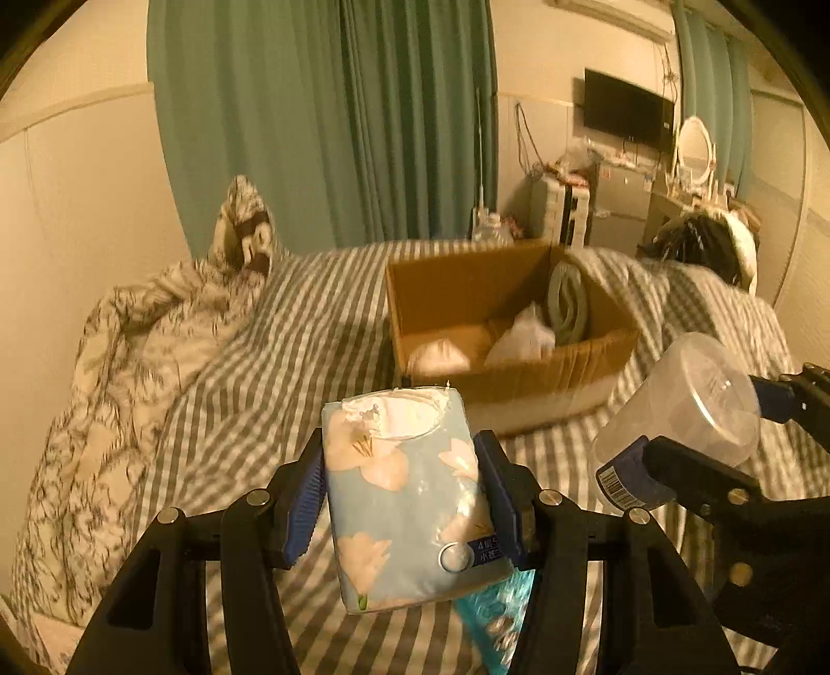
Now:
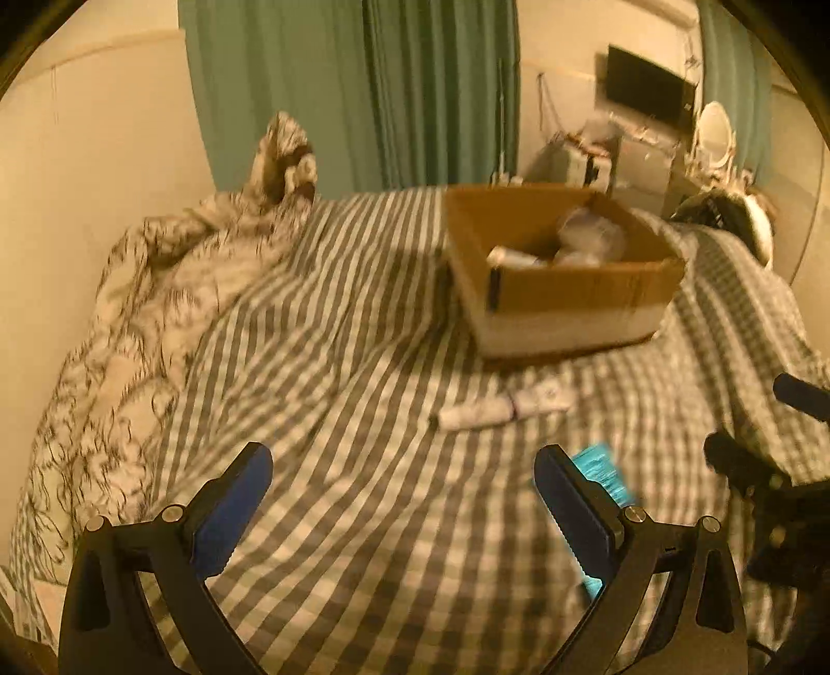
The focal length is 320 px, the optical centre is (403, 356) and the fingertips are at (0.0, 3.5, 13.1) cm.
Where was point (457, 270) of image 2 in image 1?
[398, 350]
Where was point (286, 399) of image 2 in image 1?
[234, 479]
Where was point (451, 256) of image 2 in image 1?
[395, 332]
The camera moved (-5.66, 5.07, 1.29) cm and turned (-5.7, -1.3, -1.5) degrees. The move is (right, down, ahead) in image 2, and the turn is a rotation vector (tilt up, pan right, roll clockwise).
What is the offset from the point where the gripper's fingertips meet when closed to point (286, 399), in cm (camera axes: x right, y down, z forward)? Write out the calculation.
Match in image 1: (234, 479)
Lens distortion: too large to triangulate
Estimated depth ≈ 25.9 cm
Right of the camera ≈ -10.0 cm
Down from the camera ≈ 3.7 cm
Offset = (right, down, depth) − fingertips = (-10.0, 3.7, 25.9) − (0.0, 3.5, 13.1) = (-10.0, 0.2, 12.8) cm
Would the fingertips close on that exact spot? no
